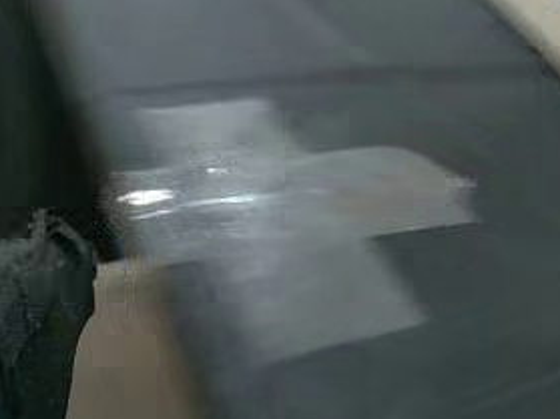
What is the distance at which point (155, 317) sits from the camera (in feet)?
0.845

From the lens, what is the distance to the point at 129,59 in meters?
0.386

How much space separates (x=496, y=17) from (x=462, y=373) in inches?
12.86

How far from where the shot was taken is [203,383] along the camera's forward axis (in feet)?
0.731

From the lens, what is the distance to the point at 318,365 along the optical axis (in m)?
0.229

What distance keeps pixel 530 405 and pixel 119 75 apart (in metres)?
0.233

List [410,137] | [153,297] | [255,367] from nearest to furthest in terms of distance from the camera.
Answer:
[255,367]
[153,297]
[410,137]

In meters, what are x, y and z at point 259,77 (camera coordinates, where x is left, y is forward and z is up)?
(0.009, 0.385, 0.062)

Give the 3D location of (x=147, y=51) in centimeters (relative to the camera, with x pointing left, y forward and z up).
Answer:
(6.4, 39.5, 7.7)

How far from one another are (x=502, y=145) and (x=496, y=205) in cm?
5.3

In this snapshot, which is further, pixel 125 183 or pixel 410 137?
pixel 410 137

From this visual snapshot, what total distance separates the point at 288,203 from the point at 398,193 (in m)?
0.045

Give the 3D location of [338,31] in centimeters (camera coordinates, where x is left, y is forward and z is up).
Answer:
(-3.2, 44.7, 9.8)

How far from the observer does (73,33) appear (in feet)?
1.338

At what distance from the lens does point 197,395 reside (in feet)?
0.734

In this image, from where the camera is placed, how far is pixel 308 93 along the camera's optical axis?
1.231 feet

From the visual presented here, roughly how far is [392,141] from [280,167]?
0.057 meters

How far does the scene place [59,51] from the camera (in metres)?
0.406

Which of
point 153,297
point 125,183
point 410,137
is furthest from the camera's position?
point 410,137

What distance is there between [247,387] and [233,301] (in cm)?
3.4

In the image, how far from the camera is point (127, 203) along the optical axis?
0.948ft
